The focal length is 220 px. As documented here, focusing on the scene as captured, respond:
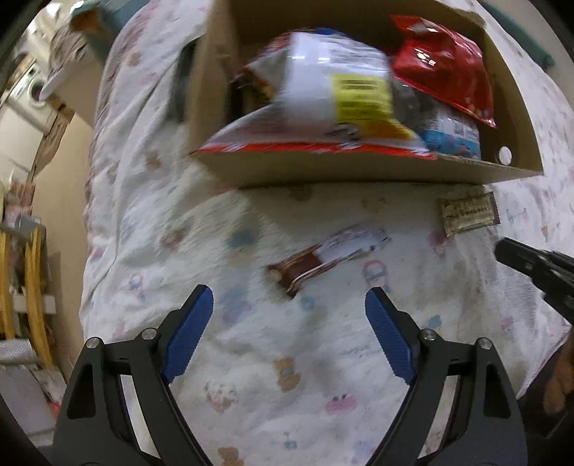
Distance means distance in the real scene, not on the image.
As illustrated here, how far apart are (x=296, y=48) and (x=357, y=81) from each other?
0.109 ft

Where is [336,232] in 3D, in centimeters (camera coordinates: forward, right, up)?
(16.1, 3.5, -0.1)

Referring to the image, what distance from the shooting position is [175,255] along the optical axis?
0.158 meters

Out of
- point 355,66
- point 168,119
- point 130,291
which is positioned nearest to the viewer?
point 355,66

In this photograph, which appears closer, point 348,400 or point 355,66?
point 355,66

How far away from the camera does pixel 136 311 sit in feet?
0.498

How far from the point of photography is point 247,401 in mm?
129

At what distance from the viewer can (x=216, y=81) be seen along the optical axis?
0.110 metres

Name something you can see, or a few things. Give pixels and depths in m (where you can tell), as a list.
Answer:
- red bag [448, 61]
- small brown-and-white snack packet [328, 253]: 0.150 m
- gold-and-maroon wafer packet [468, 214]: 0.161 m
- white-and-yellow bag [334, 93]: 0.071 m
- patterned bedsheet [251, 376]: 0.135 m
- blue pack [454, 138]: 0.118 m

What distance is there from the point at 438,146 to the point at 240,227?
0.519 ft

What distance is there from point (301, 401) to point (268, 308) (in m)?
0.078

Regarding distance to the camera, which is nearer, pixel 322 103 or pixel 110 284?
pixel 322 103

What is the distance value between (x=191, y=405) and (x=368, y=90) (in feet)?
0.779

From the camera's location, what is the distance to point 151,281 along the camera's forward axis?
0.159m

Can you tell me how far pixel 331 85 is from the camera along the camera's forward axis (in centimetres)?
7.1

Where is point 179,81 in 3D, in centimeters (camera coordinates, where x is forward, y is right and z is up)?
(17.3, -11.5, 15.6)

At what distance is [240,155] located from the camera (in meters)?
0.092

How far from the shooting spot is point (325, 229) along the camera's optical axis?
0.161m
